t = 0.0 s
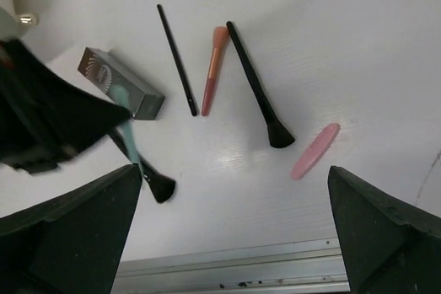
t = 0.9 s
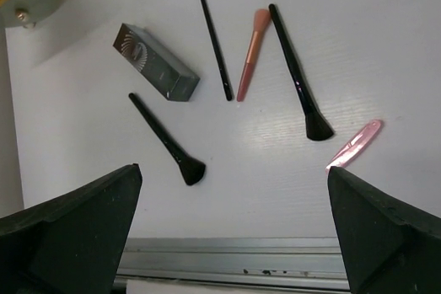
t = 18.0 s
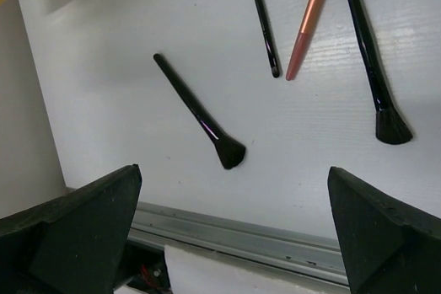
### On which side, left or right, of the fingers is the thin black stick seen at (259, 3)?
Hmm, right.

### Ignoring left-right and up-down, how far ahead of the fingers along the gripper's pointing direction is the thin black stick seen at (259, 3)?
Approximately 23.7 centimeters.

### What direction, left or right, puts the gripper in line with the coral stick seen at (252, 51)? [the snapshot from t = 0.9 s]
My answer: right.

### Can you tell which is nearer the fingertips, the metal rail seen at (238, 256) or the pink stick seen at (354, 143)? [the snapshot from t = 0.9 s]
Looks like the pink stick.

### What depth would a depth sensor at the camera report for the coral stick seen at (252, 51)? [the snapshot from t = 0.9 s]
The depth is 40.9 centimeters.

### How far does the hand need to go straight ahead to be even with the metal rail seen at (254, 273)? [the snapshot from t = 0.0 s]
About 5.0 centimeters along the axis.

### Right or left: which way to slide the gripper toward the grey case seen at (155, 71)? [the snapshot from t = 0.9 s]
I'm going with left.

